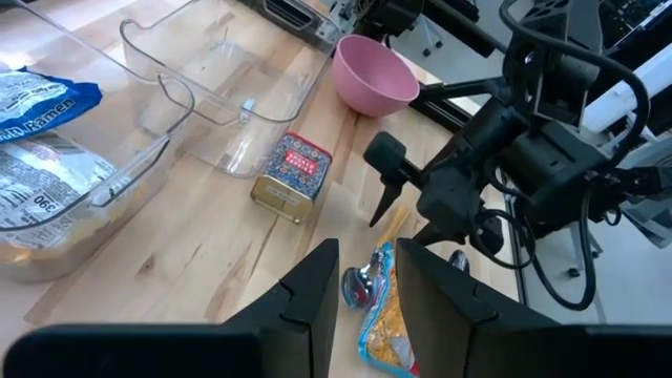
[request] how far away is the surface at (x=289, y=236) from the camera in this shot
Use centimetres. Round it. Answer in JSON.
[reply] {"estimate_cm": 37}
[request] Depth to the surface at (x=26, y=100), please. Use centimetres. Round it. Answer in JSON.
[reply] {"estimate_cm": 25}
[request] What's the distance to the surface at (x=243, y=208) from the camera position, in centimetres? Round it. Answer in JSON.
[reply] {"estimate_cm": 36}
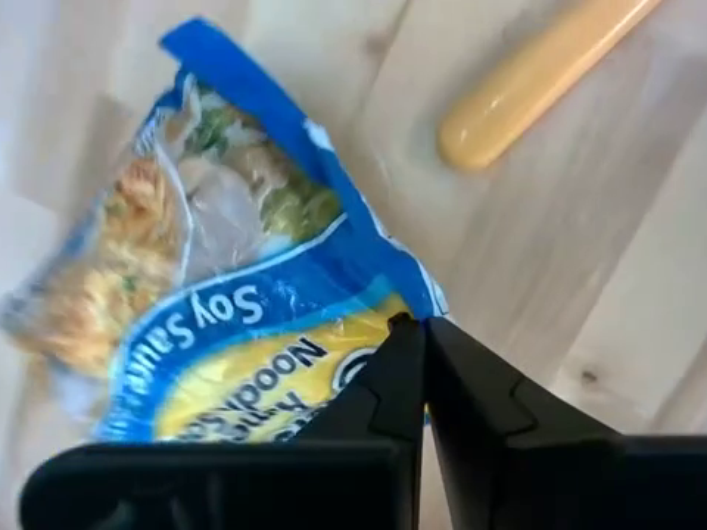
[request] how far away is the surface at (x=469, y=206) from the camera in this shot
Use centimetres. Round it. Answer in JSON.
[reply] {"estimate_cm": 14}
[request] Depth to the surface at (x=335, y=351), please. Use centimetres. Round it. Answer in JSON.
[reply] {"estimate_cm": 12}
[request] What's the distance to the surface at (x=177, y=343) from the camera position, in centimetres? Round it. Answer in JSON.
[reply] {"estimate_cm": 14}
